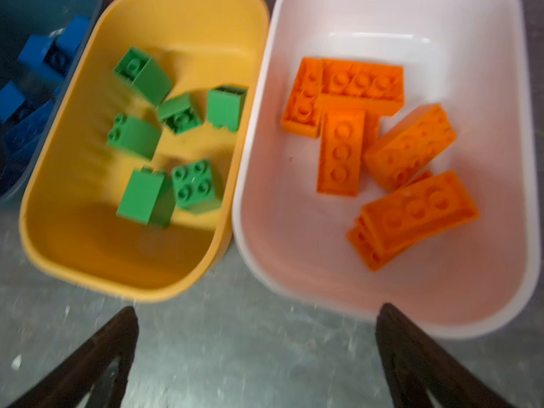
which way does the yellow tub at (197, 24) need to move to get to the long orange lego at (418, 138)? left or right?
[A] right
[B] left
A

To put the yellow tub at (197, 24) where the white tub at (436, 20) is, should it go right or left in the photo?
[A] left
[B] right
B

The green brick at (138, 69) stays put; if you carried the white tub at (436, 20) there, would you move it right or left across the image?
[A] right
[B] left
B

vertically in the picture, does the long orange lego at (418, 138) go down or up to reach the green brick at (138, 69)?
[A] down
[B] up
B

